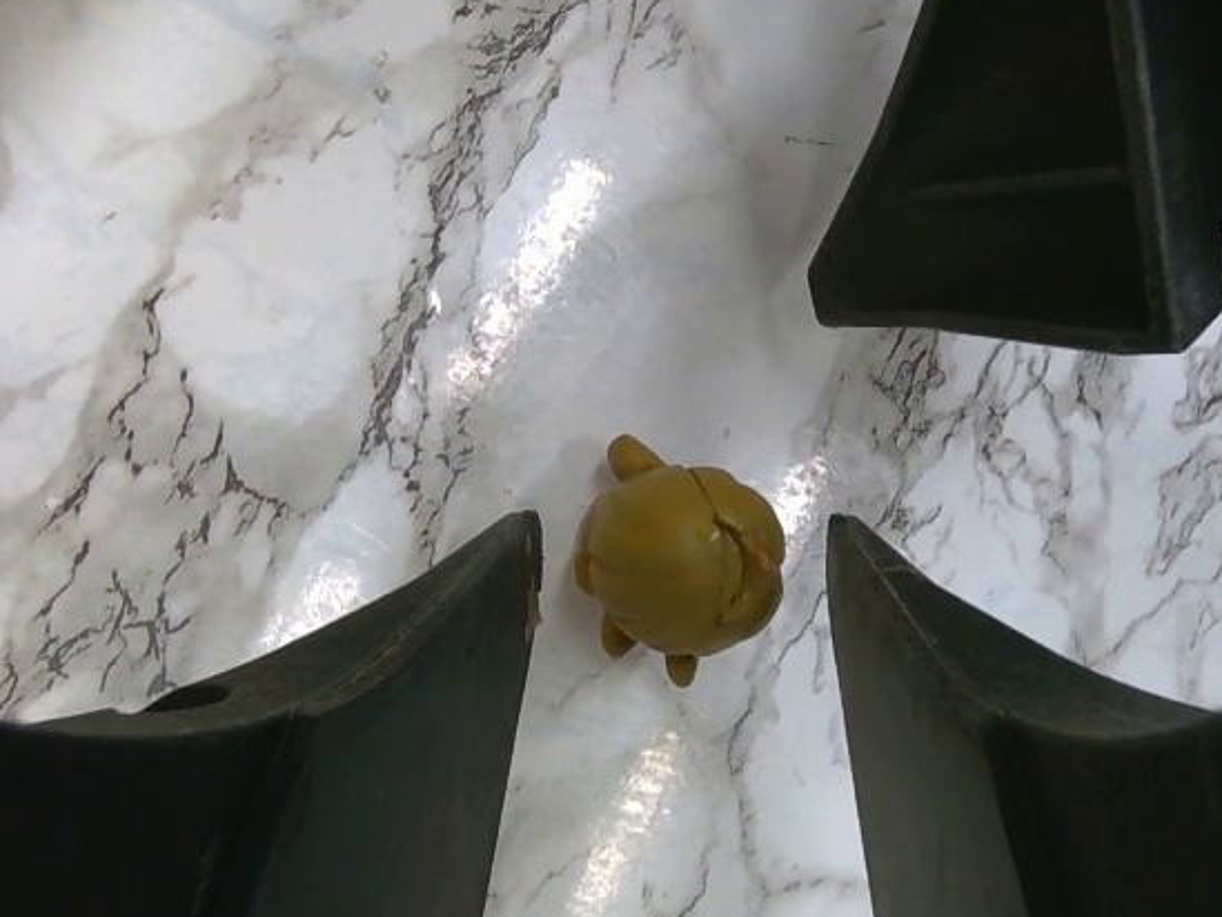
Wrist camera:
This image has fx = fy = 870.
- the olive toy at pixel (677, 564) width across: 4.3 cm.
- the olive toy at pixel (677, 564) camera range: 16.3 cm.
